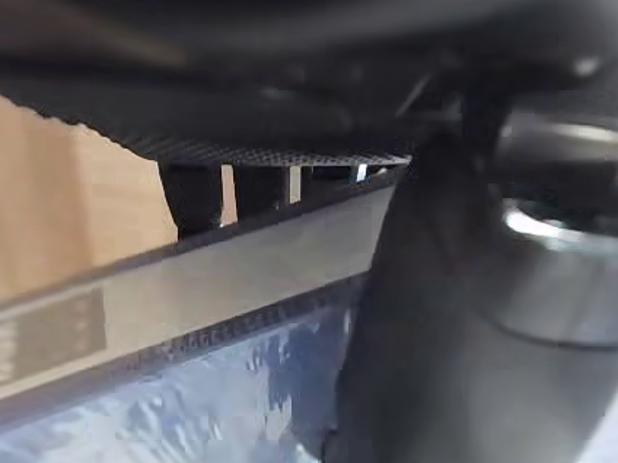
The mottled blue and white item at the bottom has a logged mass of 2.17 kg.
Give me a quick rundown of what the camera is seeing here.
It's a blurry close-up with dark, shiny black parts across the top and down the right side. A pale strip with dark edges runs diagonally behind them, with a mottled blue and white area below it. There's a light wood-toned surface at the left.

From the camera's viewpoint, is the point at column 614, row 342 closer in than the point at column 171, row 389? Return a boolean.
True

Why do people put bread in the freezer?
Freezing slows staling and mold, so the bread keeps longer.

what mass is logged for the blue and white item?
2.17 kg

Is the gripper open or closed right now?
Can't tell from this view

